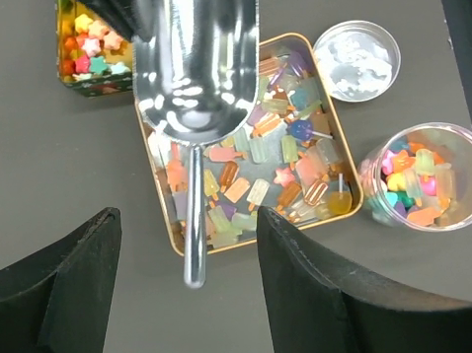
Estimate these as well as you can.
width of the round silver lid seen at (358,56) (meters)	0.08
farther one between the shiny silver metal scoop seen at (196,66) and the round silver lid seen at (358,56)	round silver lid
